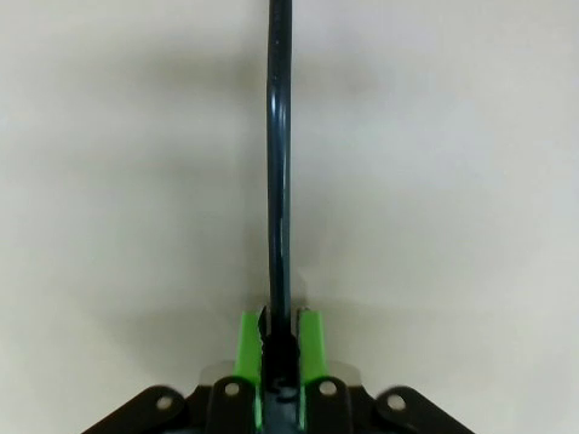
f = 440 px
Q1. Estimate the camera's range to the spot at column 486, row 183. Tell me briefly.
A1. Close to 0.149 m.

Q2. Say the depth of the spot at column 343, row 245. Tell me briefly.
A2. I'd estimate 0.155 m.

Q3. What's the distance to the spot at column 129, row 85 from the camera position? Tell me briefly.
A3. The camera is 0.138 m from the spot at column 129, row 85.

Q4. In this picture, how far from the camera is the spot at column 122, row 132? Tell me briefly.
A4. The camera is 0.142 m from the spot at column 122, row 132.

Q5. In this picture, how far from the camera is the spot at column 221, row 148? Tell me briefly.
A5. About 0.145 m from the camera.

